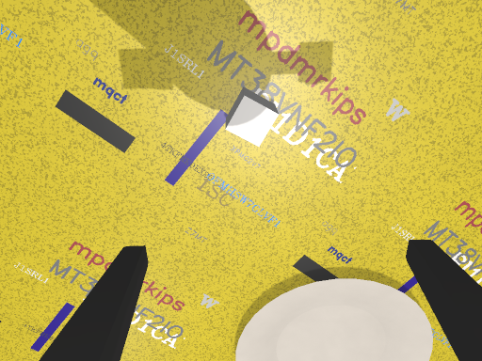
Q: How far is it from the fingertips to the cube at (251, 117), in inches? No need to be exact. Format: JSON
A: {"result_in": 7}
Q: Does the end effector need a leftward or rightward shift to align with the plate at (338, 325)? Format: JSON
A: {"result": "right"}
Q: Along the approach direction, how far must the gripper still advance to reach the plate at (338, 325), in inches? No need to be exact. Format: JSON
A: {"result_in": 7}
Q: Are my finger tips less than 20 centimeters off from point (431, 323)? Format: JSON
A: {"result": false}
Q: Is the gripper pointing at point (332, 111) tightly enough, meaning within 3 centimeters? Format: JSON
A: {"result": false}
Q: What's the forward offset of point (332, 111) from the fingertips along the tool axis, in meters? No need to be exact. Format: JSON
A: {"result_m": 0.20}
